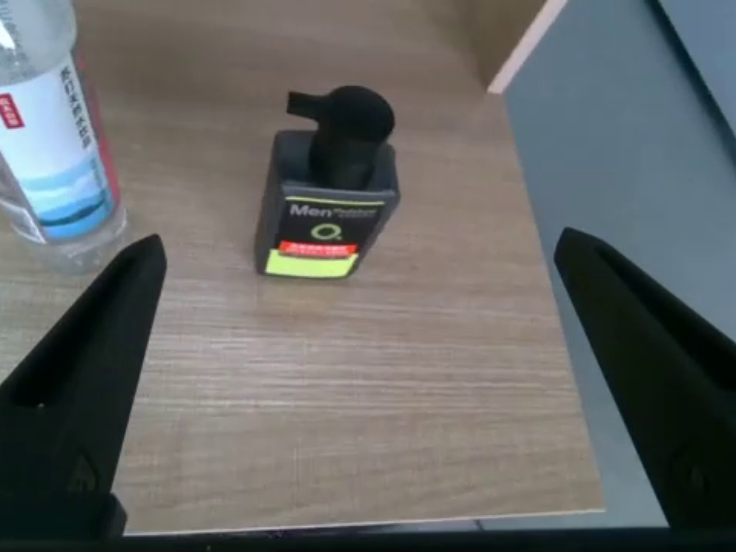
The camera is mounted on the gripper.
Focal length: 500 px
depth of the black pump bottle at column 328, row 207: 25.8 cm.
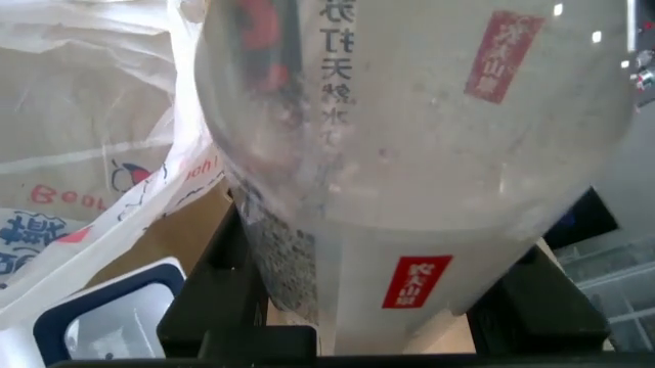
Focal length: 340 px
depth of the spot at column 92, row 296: 25.1 cm.
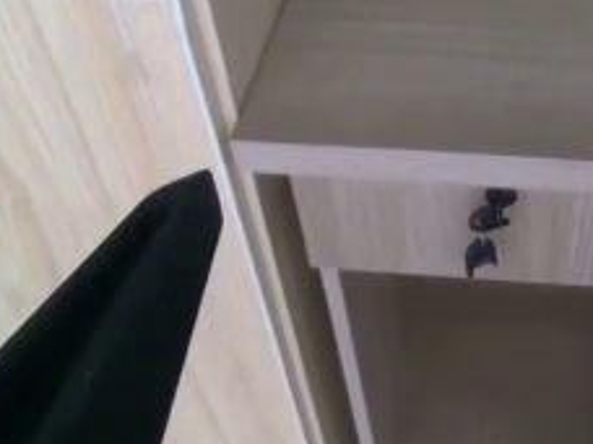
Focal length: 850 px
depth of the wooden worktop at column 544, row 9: 58.4 cm.
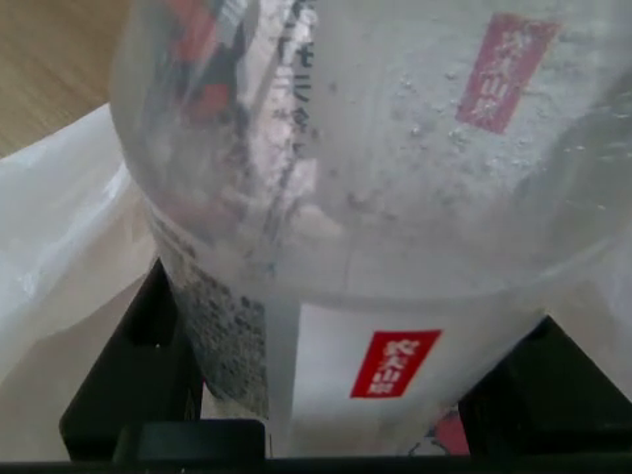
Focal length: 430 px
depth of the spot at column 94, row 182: 18.6 cm.
